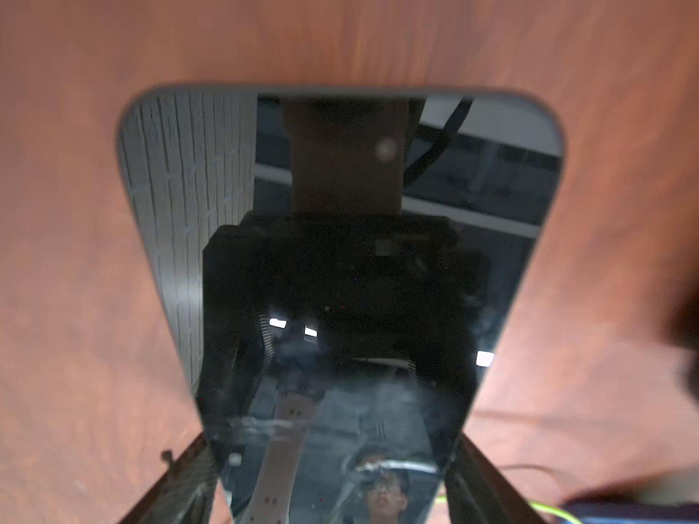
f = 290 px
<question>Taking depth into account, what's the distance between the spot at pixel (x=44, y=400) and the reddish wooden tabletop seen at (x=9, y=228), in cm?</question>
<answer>Best guess: 6.5 cm.</answer>
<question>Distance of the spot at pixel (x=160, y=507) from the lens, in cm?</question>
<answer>Depth: 6.1 cm.</answer>
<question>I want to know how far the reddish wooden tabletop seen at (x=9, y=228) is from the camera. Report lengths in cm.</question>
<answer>The camera is 6.7 cm from the reddish wooden tabletop seen at (x=9, y=228).</answer>
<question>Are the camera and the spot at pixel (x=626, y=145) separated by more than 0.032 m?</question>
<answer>Yes.</answer>
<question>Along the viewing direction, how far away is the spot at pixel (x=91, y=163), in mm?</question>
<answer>Looks like 62 mm.</answer>
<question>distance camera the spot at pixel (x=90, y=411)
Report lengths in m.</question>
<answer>Somewhere near 0.100 m.</answer>
